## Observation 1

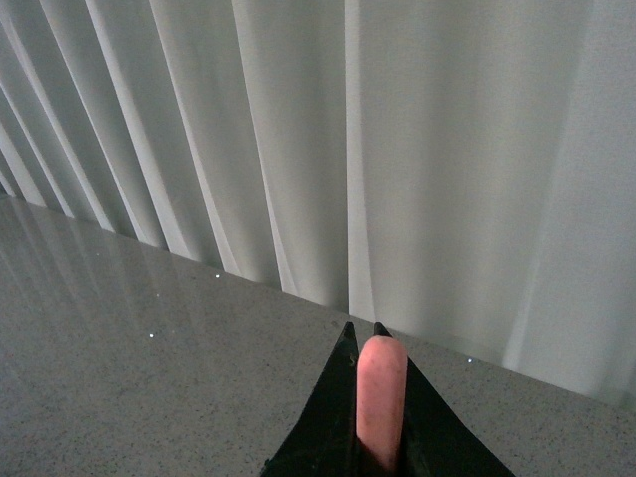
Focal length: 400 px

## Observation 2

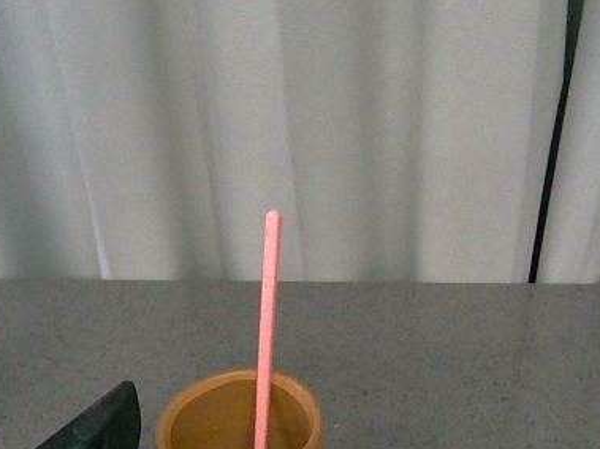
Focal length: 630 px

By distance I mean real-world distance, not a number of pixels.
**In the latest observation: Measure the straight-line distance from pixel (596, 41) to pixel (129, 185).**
447 millimetres

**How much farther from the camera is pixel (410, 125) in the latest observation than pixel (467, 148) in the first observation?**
203 millimetres

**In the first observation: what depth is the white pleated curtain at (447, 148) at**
396 millimetres

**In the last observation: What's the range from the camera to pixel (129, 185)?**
630 millimetres

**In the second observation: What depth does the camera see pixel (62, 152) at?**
667 millimetres

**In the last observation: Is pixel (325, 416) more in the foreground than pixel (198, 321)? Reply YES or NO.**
YES

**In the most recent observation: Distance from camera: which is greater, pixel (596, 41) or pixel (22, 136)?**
pixel (22, 136)

